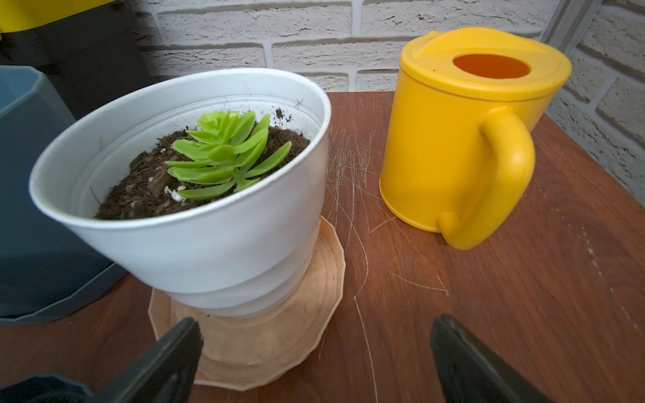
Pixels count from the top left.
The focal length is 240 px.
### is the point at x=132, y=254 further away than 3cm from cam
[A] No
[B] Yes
B

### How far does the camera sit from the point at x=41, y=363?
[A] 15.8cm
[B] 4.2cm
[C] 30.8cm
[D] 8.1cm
A

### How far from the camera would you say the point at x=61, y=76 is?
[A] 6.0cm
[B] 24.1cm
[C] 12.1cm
B

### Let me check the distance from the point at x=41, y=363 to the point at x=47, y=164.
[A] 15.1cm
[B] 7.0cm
A

